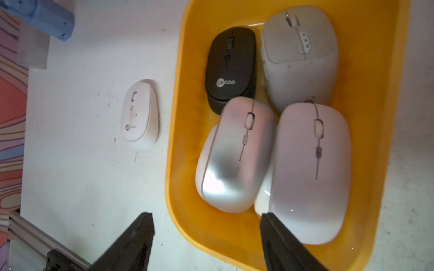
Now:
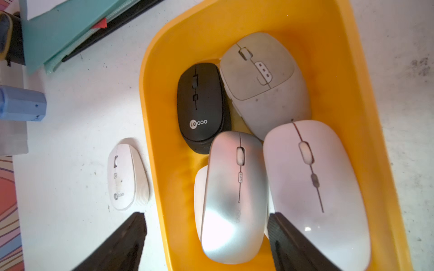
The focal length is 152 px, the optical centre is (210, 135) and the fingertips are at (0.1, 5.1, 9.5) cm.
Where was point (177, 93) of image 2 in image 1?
[210, 50]
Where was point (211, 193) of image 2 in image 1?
[216, 148]
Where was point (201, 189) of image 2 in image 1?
[209, 141]
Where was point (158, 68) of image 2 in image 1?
[202, 16]
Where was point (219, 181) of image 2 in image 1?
[225, 138]
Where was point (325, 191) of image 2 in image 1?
[324, 164]
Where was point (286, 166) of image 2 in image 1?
[297, 136]
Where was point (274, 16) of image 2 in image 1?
out of view
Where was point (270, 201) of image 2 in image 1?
[272, 165]
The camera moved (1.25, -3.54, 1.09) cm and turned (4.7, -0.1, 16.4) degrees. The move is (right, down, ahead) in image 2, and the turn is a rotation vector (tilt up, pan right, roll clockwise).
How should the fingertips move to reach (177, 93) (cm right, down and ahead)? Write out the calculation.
Same point in image 1: (210, 50)
Lens distortion: small
With the camera's turn undone = (210, 50) rotated by (-4.7, 0.1, -16.4) degrees = (189, 69)
Disparity in y = 69 - 93 = -24 px
Pixels from centre = 69 - 135 = -66 px
Depth = (focal length * move down - pixels from centre * move ahead) / disparity = (152 * (-3.54) - (-66) * 1.09) / (-24) = (-538.08 - (-71.94)) / (-24) = -466.14 / (-24) = 19.4 cm
Right of the camera: about -4.2 cm
Down from the camera: about -4.9 cm
From the fingertips = (right, down, depth) - fingertips = (-4.2, -4.9, 19.4) - (0.1, 5.1, 9.5) = (-4.3, -10.0, 9.9) cm
Would the fingertips close on that exact spot? no
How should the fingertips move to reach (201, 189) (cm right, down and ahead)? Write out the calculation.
Same point in image 1: (209, 141)
Lens distortion: small, but non-square pixels can throw off triangulation
Estimated depth: about 16.7 cm
Right of the camera: about -1.0 cm
Down from the camera: about 5.5 cm
From the fingertips = (right, down, depth) - fingertips = (-1.0, 5.5, 16.7) - (0.1, 5.1, 9.5) = (-1.1, 0.4, 7.2) cm
Would the fingertips close on that exact spot? no
